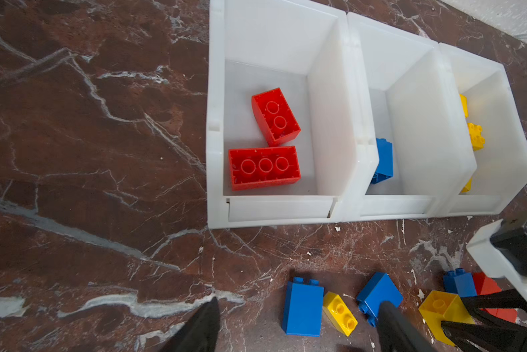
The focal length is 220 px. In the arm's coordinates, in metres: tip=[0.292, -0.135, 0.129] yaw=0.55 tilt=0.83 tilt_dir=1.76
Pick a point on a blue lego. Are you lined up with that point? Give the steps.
Blue lego: at (304, 294)
Spot straight below the gripper: (249, 285)
Gap right in the picture ~ 0.046 m
Gap up in the picture ~ -0.007 m
Picture right, in the arm's axes = (cos(yaw), sin(yaw)) = (cos(0.55), sin(0.55)) = (0.853, 0.523)
Picture up, in the arm's axes = (-sin(yaw), cos(yaw)) = (-0.523, 0.853)
Move = gap right * picture right + gap up * picture up = 0.046 * (0.853, 0.523) + (-0.007) * (-0.523, 0.853) = (0.043, 0.018) m
New position = tip + move = (0.292, -0.135) + (0.043, 0.018) = (0.335, -0.117) m
Distance to move = sqrt(0.043**2 + 0.018**2) = 0.047 m
Lined up (within 0.02 m)? 0.047 >= 0.02, so no
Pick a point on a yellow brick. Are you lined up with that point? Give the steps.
Yellow brick: at (335, 308)
Spot straight below the gripper: (249, 285)
Gap right in the picture ~ 0.073 m
Gap up in the picture ~ -0.018 m
Picture right, in the arm's axes = (cos(yaw), sin(yaw)) = (cos(0.55), sin(0.55)) = (0.853, 0.523)
Picture up, in the arm's axes = (-sin(yaw), cos(yaw)) = (-0.523, 0.853)
Move = gap right * picture right + gap up * picture up = 0.073 * (0.853, 0.523) + (-0.018) * (-0.523, 0.853) = (0.072, 0.023) m
New position = tip + move = (0.292, -0.135) + (0.072, 0.023) = (0.364, -0.112) m
Distance to move = sqrt(0.072**2 + 0.023**2) = 0.076 m
Lined up (within 0.02 m)? 0.076 >= 0.02, so no
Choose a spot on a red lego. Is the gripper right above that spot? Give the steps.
Red lego: at (279, 127)
Spot straight below the gripper: (249, 285)
Gap right in the picture ~ 0.020 m
Gap up in the picture ~ 0.141 m
Picture right, in the arm's axes = (cos(yaw), sin(yaw)) = (cos(0.55), sin(0.55)) = (0.853, 0.523)
Picture up, in the arm's axes = (-sin(yaw), cos(yaw)) = (-0.523, 0.853)
Move = gap right * picture right + gap up * picture up = 0.020 * (0.853, 0.523) + 0.141 * (-0.523, 0.853) = (-0.057, 0.131) m
New position = tip + move = (0.292, -0.135) + (-0.057, 0.131) = (0.235, -0.004) m
Distance to move = sqrt((-0.057)**2 + 0.131**2) = 0.143 m
Lined up (within 0.02 m)? 0.143 >= 0.02, so no
